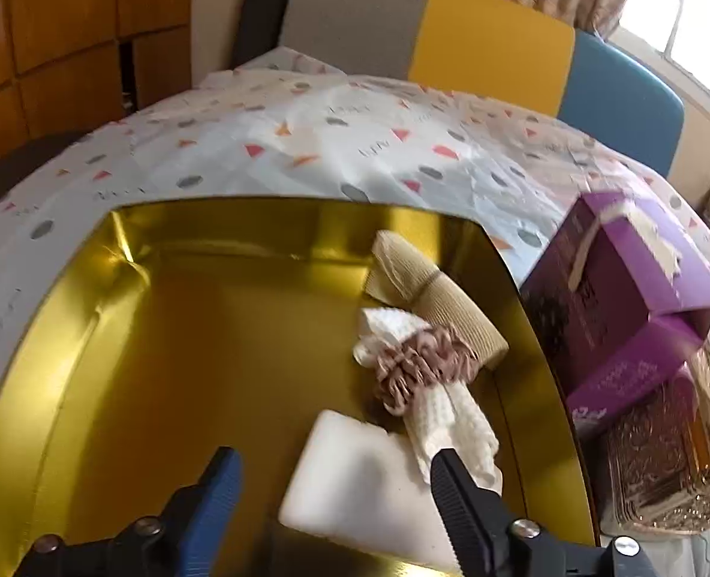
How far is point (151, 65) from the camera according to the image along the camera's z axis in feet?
3.116

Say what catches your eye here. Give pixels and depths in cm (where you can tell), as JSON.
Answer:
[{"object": "white sponge block", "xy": [355, 483], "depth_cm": 13.6}, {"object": "ornate gold box", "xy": [685, 451]}, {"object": "gold tin", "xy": [56, 356], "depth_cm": 16.1}, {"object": "pink scrunchie", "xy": [421, 366], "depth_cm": 16.1}, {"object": "beige rolled cloth", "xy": [428, 291], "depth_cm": 21.8}, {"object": "purple tissue box", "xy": [625, 295], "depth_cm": 13.5}]

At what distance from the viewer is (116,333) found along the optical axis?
204 mm

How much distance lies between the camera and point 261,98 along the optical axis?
557 millimetres

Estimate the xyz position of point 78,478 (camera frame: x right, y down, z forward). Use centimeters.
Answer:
(-14.5, 9.2, 13.2)

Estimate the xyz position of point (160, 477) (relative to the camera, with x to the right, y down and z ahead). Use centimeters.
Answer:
(-9.6, 8.9, 14.4)

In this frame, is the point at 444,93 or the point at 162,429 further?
the point at 444,93

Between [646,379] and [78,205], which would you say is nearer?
[646,379]

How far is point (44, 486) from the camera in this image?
12.2 cm

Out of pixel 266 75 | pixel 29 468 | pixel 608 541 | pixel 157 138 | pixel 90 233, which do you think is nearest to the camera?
pixel 29 468

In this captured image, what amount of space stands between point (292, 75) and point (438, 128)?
1.378 ft

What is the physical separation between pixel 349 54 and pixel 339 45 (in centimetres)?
4.1

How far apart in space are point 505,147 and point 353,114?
1.152 ft

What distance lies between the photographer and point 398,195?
36.6cm

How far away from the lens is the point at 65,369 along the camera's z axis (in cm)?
16.9

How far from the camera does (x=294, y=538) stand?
135mm

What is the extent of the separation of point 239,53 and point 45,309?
1.098 meters

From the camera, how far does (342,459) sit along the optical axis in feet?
0.469
